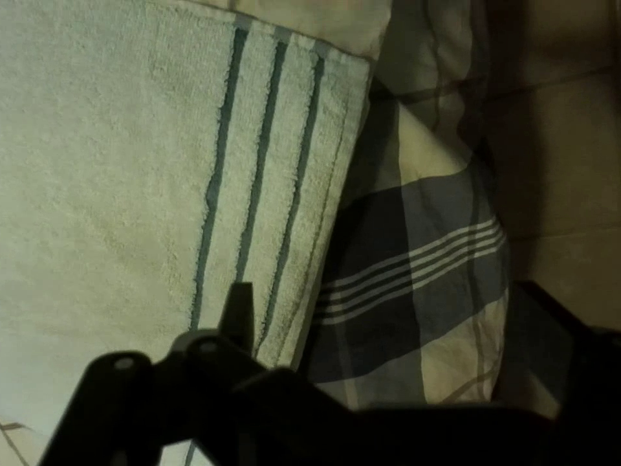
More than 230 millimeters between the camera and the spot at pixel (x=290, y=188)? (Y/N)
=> Y
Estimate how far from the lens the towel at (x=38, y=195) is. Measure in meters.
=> ~0.30 meters
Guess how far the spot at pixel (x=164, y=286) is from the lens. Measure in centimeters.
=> ~32 centimeters
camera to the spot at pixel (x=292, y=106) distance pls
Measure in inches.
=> ~11 inches
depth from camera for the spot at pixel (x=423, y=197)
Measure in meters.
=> ~0.40 meters
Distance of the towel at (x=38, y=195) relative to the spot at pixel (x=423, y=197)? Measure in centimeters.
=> ~29 centimeters
